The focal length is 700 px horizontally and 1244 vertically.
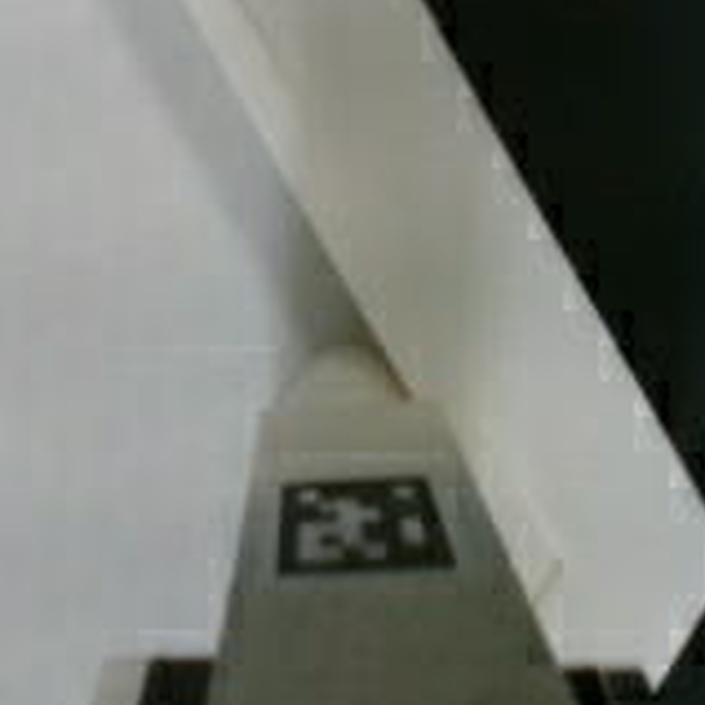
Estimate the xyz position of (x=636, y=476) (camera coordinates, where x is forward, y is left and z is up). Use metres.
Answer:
(0.118, -0.047, -0.011)

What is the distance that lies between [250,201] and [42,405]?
5.1 cm

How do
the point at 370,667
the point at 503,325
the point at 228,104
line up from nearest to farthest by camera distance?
the point at 370,667, the point at 503,325, the point at 228,104

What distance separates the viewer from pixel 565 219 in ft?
0.459

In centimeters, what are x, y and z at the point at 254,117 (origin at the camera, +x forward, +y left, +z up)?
(11.3, 1.6, 2.2)

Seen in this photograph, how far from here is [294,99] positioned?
112mm

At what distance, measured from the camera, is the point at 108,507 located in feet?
0.483

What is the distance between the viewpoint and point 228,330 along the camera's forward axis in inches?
5.59

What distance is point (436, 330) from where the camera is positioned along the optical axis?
0.381 feet

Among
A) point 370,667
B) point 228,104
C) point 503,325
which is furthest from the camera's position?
point 228,104

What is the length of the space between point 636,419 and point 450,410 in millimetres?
30

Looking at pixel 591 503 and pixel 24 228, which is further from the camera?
pixel 24 228

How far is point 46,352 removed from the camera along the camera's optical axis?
0.144 m

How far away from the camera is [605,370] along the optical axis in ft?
0.381

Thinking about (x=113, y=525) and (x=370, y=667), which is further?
(x=113, y=525)

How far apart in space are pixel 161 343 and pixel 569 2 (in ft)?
0.292

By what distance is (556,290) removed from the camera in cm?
11.5

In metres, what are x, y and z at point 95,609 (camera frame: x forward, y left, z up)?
(0.150, 0.056, -0.031)

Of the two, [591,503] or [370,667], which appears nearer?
[370,667]

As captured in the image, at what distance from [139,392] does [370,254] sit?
5.7 centimetres

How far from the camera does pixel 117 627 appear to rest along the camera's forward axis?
15.0cm

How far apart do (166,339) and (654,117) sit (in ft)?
0.325
